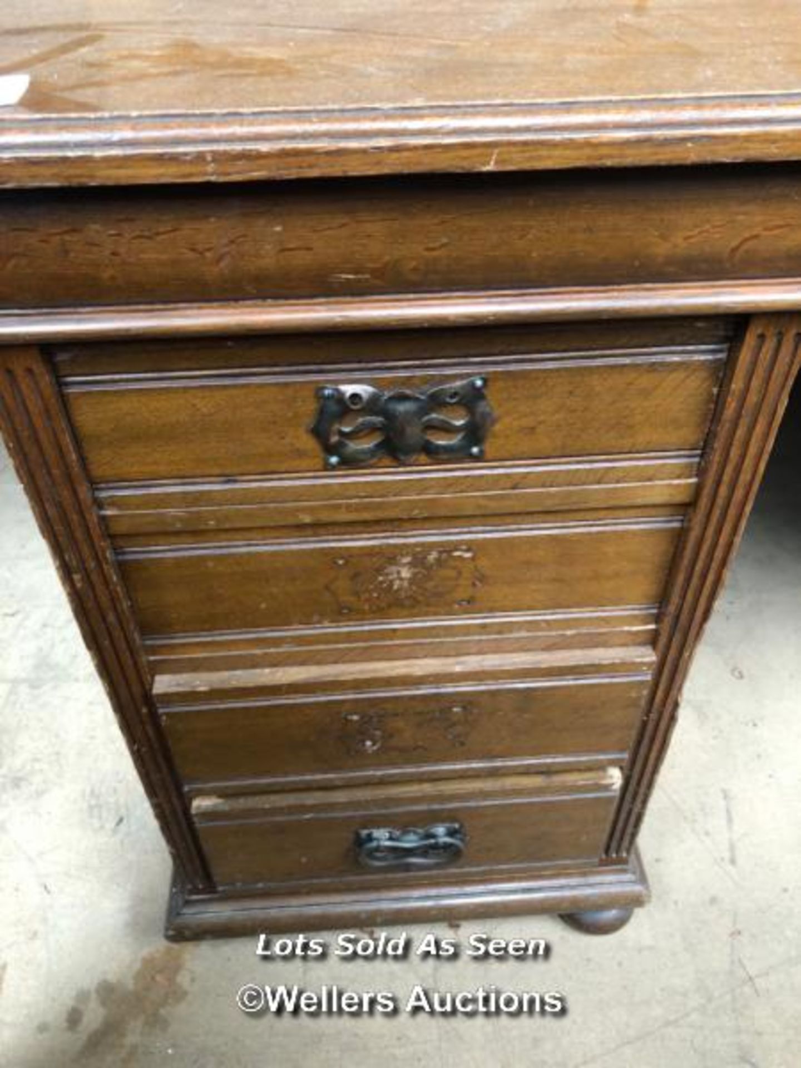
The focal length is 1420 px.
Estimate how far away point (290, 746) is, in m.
0.941
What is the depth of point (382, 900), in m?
1.094
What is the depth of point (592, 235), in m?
0.697
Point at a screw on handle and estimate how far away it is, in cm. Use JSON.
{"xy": [410, 846], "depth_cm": 101.7}
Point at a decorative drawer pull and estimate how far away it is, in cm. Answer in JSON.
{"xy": [401, 423], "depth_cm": 76.1}
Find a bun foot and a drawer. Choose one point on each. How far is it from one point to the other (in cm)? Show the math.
Bun foot: pixel (598, 921), depth ~ 110.8 cm
Drawer: pixel (285, 403), depth ~ 75.5 cm
Difference across the image ~ 42.9 cm
Depth difference = 110.8 - 75.5 = 35.3 cm
Distance = sqrt(difference across the image**2 + depth difference**2) = sqrt(42.9**2 + 35.3**2) = 55.6 cm
